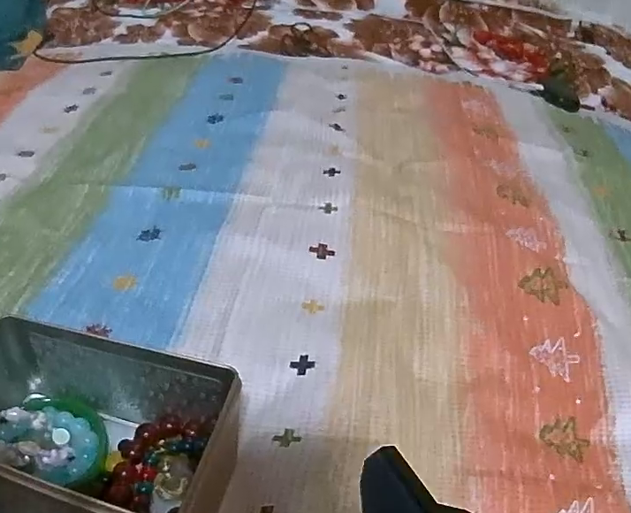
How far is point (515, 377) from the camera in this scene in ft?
1.17

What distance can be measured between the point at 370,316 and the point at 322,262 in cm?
6.4

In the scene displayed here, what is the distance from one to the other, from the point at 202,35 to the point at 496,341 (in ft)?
2.35

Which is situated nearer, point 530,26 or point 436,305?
point 436,305

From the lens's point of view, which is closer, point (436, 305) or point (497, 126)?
point (436, 305)

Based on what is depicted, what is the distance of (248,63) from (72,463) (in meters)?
0.65

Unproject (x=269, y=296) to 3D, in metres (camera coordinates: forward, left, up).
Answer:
(0.389, 0.033, -0.029)

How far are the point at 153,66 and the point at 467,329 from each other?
598 mm

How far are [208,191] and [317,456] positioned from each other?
11.19 inches

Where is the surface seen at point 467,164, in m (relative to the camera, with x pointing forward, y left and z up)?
(0.580, -0.170, 0.102)

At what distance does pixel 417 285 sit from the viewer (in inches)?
16.24

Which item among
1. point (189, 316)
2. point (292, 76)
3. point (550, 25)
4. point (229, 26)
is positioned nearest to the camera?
point (189, 316)

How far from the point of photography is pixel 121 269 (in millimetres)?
401

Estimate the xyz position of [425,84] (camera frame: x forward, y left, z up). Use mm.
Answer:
(763, -171, 249)

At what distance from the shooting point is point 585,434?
32.5 cm

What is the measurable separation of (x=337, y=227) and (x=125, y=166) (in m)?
0.23

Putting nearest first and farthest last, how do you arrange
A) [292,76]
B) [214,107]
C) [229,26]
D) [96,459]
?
[96,459]
[214,107]
[292,76]
[229,26]

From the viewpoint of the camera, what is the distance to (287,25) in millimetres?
896

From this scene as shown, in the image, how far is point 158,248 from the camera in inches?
16.68

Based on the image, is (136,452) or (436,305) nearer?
(136,452)

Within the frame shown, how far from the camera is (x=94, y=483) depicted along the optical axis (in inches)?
10.08

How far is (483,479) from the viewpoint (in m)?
0.29

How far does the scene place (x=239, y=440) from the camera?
29.5 cm
